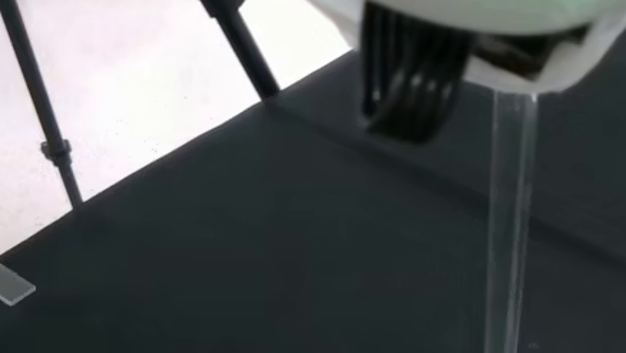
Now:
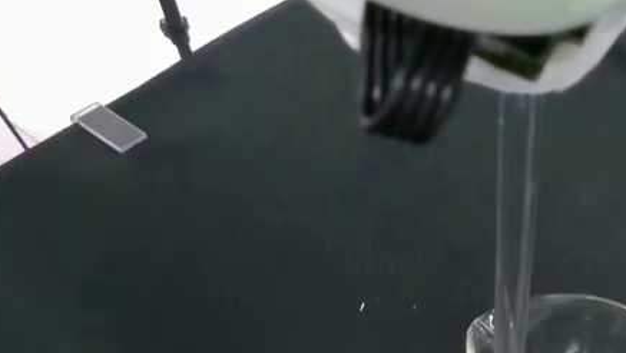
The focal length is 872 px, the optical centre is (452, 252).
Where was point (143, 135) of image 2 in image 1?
[33, 288]
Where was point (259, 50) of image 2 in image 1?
[147, 200]
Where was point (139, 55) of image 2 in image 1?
[15, 167]
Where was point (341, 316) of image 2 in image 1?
out of view
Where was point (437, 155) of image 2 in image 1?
[317, 299]
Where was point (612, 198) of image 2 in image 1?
[475, 335]
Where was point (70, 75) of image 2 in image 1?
out of view
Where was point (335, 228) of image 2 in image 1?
out of view
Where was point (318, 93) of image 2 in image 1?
[204, 241]
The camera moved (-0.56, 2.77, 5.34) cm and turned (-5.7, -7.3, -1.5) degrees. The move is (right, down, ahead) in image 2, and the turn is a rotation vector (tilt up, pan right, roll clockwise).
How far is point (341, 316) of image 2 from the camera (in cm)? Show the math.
In image 1: out of view, so can't triangulate
Estimated depth ≈ 41.4 cm
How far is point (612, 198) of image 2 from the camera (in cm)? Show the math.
In image 1: (475, 335)
Lens distortion: small
Corrected for the turn = (475, 335) rotated by (5.7, 7.3, 1.5) degrees = (586, 250)
Shift in y = 250 - 198 = 52 px
Pixels from centre = 250 - 252 = -2 px
Depth = (focal length × move down - pixels from centre × move ahead) / shift = (872 × 2.77 - (-2) × 5.34) / 52 = (2415.44 - (-10.68)) / 52 = 2426.12 / 52 = 46.7 cm
